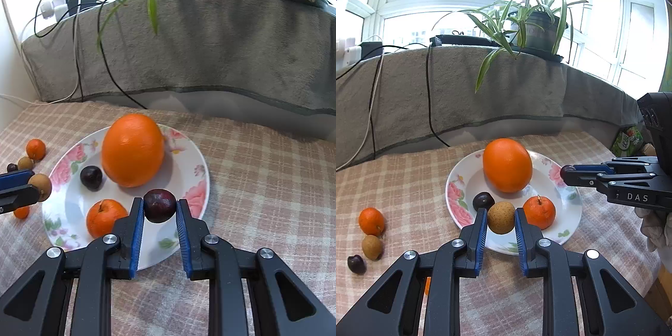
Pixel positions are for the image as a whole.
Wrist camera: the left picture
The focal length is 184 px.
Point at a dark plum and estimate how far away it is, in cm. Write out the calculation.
Location: (91, 177)
Endpoints: (91, 165), (91, 191)
Size in the image = 191 − 165 = 26 px
True size ≈ 3.0 cm
Depth = focal length × true size ÷ size in the image = 184 × 3.0 ÷ 26 = 21.2 cm
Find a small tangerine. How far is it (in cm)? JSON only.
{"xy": [104, 217], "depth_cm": 14.2}
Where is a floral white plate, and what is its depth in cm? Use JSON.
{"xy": [73, 231], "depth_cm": 15.6}
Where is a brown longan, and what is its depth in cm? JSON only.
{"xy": [41, 186], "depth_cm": 13.6}
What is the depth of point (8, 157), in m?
0.293
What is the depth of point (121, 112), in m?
0.318
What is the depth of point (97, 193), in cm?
20.2
